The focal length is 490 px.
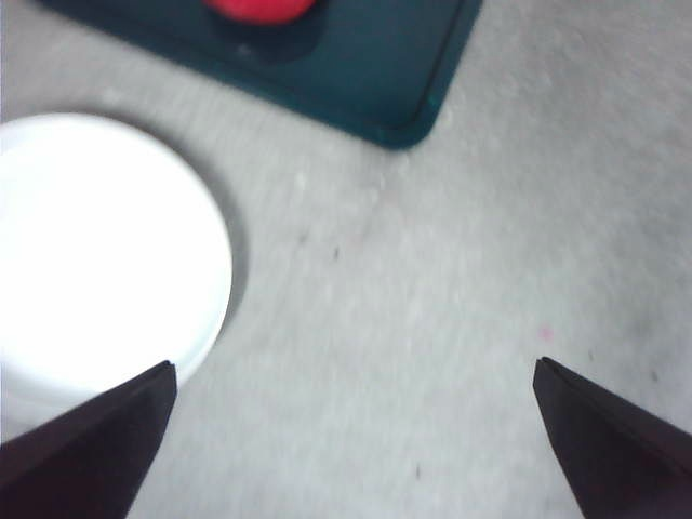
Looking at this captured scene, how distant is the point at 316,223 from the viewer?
12.72 inches

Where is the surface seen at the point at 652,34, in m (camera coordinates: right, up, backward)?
(0.204, 0.153, -0.333)

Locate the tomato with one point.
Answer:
(261, 10)

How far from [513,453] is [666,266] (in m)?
0.173

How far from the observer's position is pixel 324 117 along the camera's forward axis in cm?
31.2

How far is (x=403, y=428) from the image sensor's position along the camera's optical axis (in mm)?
341

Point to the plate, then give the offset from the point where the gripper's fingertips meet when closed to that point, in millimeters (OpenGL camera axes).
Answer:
[98, 249], offset (-161, 35, -183)

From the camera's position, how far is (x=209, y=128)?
31.1 cm

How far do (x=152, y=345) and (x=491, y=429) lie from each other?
0.238 m

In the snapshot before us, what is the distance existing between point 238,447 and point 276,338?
0.256ft

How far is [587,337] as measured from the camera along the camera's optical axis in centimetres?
34.8

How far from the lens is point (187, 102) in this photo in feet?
1.010

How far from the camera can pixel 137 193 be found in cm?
30.4

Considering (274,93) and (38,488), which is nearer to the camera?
(38,488)

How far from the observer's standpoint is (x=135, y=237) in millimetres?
308

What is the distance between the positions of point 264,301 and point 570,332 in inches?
8.48

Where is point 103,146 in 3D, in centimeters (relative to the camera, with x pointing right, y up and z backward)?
(-15.2, 6.8, -29.6)

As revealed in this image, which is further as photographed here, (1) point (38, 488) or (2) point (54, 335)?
(2) point (54, 335)

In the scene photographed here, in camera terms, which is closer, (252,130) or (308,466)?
(252,130)
